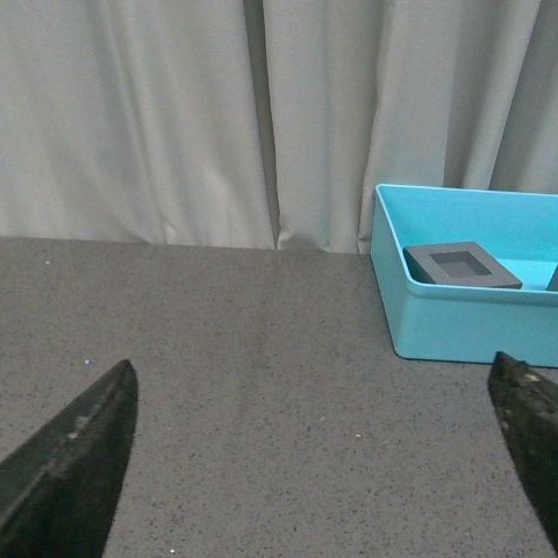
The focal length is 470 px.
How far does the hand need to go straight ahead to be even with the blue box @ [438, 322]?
296mm
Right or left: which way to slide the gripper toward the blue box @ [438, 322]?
right
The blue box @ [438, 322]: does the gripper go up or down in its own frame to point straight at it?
down
